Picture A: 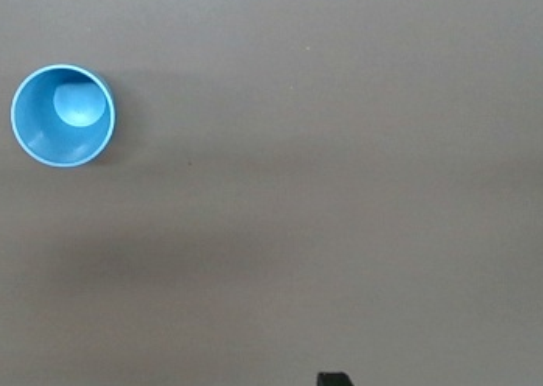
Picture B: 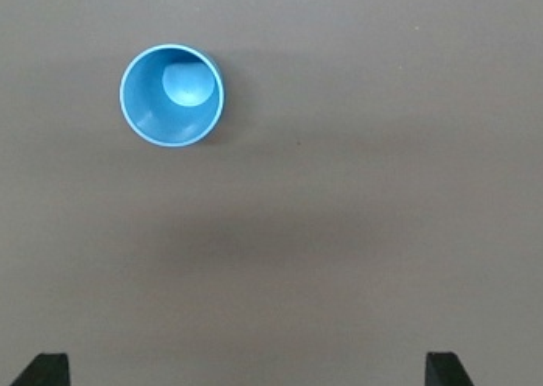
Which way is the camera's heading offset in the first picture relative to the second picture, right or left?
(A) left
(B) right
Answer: B
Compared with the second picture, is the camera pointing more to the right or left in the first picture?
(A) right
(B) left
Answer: A
